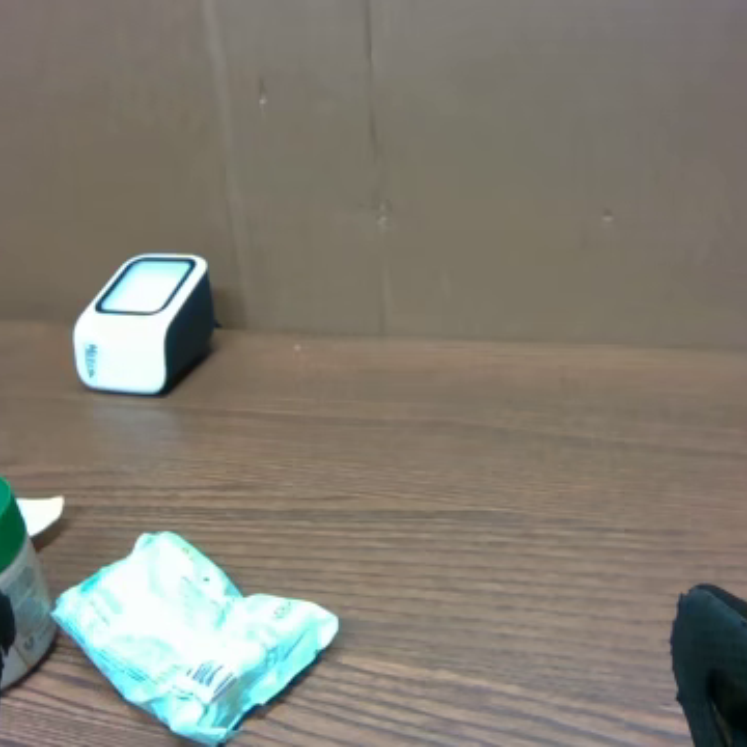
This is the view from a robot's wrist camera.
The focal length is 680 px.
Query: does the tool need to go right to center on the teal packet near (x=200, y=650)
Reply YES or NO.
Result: NO.
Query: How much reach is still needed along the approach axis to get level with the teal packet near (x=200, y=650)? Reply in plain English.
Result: The teal packet near (x=200, y=650) lies ahead of the gripper tips, along the gripper axis, by 0.144 m.
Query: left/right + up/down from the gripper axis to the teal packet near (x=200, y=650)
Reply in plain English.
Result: To center the teal packet near (x=200, y=650) on the tool axis, the gripper moves 0.068 m left and 0.162 m down.
